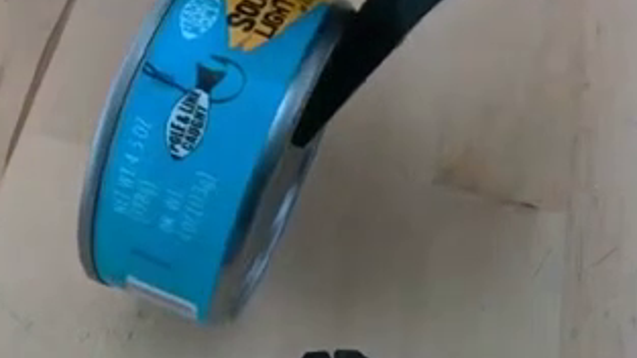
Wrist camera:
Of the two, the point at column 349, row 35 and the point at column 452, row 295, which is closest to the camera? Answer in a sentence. Between the point at column 349, row 35 and the point at column 452, row 295, the lens is nearest to the point at column 349, row 35.
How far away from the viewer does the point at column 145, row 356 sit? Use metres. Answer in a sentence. Relative to the camera, the point at column 145, row 356 sits at a depth of 0.178m.
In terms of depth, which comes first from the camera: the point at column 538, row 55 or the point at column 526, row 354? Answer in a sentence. Of the point at column 538, row 55 and the point at column 526, row 354, the one in front from the camera's view is the point at column 526, row 354.
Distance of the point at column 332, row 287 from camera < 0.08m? Nope.
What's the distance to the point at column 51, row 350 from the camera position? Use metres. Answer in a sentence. The camera is separated from the point at column 51, row 350 by 0.175m.
